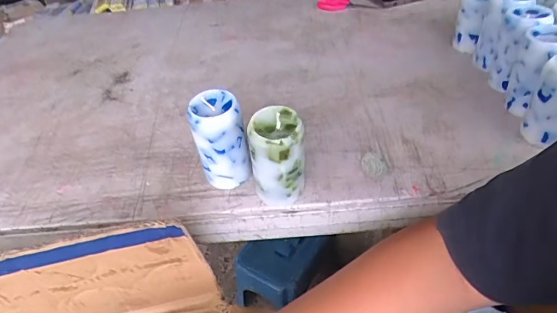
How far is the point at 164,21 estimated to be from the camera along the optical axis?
0.75 metres

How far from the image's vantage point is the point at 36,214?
0.43 meters

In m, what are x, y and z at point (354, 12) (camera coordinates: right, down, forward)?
(0.136, -0.255, 0.722)

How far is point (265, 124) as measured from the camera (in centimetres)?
36.0

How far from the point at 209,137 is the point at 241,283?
0.74 metres

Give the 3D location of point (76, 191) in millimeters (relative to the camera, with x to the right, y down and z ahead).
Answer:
(-221, 38, 444)

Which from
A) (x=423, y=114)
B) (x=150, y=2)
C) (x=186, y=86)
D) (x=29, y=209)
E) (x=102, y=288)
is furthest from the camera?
(x=150, y=2)

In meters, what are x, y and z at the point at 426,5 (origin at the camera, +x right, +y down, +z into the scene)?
(0.278, -0.284, 0.762)

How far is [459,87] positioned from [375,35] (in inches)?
7.14

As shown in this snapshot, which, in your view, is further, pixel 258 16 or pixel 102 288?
pixel 258 16

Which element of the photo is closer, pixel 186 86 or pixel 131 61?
pixel 186 86

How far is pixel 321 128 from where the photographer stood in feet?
1.57

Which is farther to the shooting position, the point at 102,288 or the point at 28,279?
the point at 102,288

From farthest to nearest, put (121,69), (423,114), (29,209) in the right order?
(121,69), (423,114), (29,209)

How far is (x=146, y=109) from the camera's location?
541 millimetres

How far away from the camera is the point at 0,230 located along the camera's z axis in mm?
419

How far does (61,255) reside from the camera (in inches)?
13.09

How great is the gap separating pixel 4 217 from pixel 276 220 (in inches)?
11.24

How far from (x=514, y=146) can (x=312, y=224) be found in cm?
23.6

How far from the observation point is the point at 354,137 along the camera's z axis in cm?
46.7

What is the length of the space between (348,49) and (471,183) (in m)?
0.29

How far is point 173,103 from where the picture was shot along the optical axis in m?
0.54

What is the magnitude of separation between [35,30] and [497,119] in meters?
0.81
